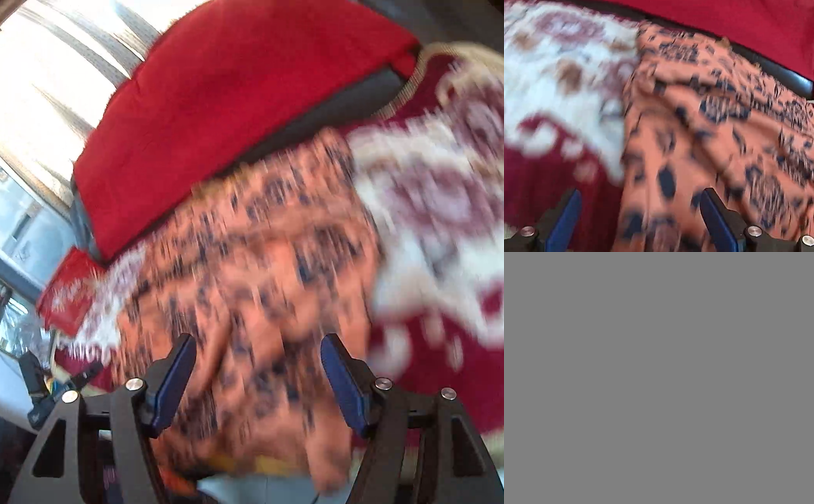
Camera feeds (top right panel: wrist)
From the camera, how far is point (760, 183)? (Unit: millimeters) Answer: 166
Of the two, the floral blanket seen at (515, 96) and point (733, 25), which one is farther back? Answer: point (733, 25)
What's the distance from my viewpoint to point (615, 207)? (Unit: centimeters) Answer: 14.2
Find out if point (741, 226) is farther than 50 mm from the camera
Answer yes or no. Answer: Yes.
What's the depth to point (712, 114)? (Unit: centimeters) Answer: 19.8
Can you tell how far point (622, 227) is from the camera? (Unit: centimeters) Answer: 12.4
